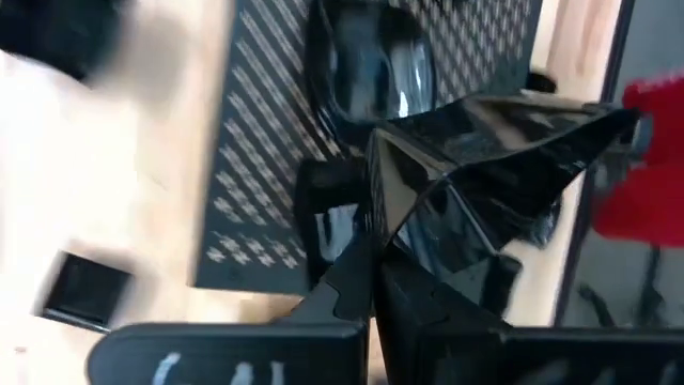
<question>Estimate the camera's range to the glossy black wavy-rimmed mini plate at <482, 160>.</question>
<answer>Approx. 96 millimetres</answer>
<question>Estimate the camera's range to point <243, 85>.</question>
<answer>Approx. 216 millimetres</answer>
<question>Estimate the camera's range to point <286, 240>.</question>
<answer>Approx. 235 millimetres</answer>
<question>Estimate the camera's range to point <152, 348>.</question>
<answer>Approx. 35 millimetres</answer>
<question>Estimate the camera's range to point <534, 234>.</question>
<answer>Approx. 432 millimetres</answer>
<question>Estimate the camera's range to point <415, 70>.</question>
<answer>Approx. 220 millimetres</answer>
